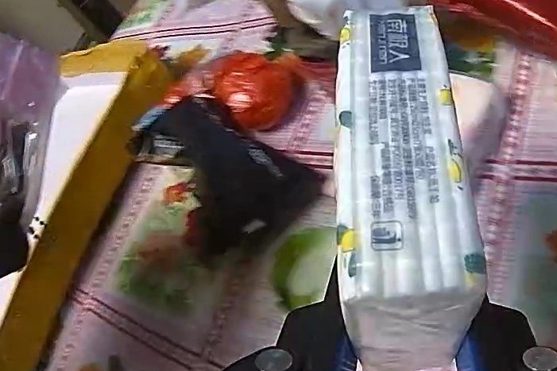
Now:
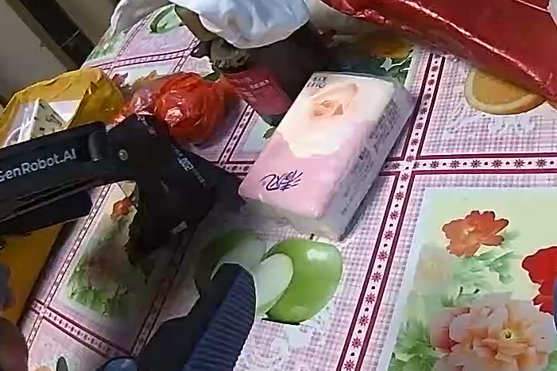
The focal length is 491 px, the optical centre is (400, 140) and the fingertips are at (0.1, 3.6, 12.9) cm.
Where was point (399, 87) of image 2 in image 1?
[494, 88]
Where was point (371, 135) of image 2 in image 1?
[474, 139]
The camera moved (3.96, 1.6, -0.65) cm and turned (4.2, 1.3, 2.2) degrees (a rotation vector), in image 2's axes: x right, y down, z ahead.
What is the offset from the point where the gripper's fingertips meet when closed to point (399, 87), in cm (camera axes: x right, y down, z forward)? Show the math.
Match in image 1: (494, 88)
Lens distortion: small
Corrected for the turn = (494, 88) rotated by (-4.2, -1.3, -2.2) degrees = (481, 121)
Shift in x = 481 - 399 = 82 px
Pixels from centre = 481 - 400 = 81 px
Depth = (focal length * move right - pixels from centre * move ahead) / shift = (491 * 3.96 - 81 * (-0.65)) / 82 = (1944.36 - (-52.65)) / 82 = 1997.01 / 82 = 24.4 cm
Right of the camera = (x - centre x) * depth / focal length = (399 - 400) * 24.4 / 491 = 0.0 cm
Down from the camera = (y - centre y) * depth / focal length = (87 - 140) * 24.4 / 491 = -2.6 cm
From the fingertips = (right, down, depth) - fingertips = (0.0, -2.6, 24.4) - (0.1, 3.6, 12.9) = (-0.1, -6.2, 11.5) cm
Between the fingers? no
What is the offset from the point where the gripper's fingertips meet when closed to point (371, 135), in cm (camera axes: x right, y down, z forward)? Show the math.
Match in image 1: (474, 139)
Lens distortion: small
Corrected for the turn = (474, 139) rotated by (-4.2, -1.3, -2.2) degrees = (463, 172)
Shift in x = 463 - 371 = 92 px
Pixels from centre = 463 - 400 = 63 px
Depth = (focal length * move right - pixels from centre * move ahead) / shift = (491 * 3.96 - 63 * (-0.65)) / 92 = (1944.36 - (-40.95)) / 92 = 1985.31 / 92 = 21.6 cm
Right of the camera = (x - centre x) * depth / focal length = (371 - 400) * 21.6 / 491 = -1.3 cm
Down from the camera = (y - centre y) * depth / focal length = (135 - 140) * 21.6 / 491 = -0.2 cm
From the fingertips = (right, down, depth) - fingertips = (-1.3, -0.2, 21.6) - (0.1, 3.6, 12.9) = (-1.4, -3.8, 8.7) cm
Between the fingers? no
